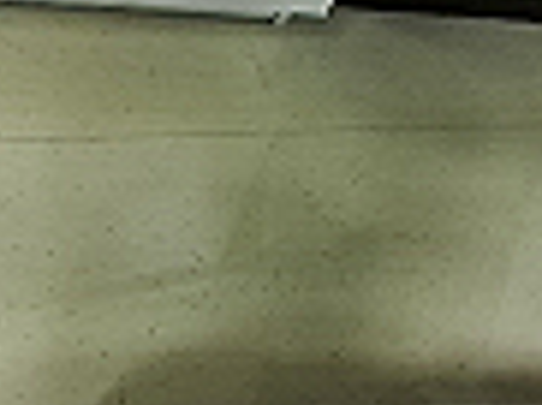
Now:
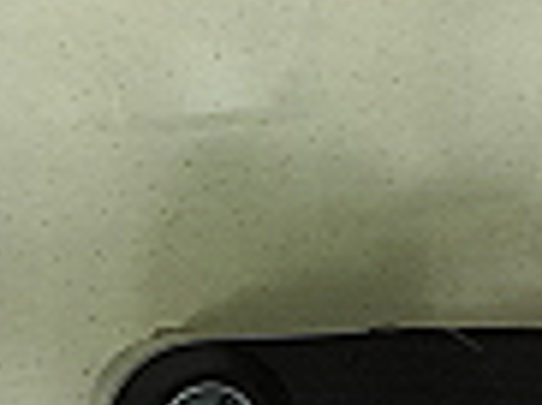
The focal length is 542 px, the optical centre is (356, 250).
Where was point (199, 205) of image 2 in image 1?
[121, 268]
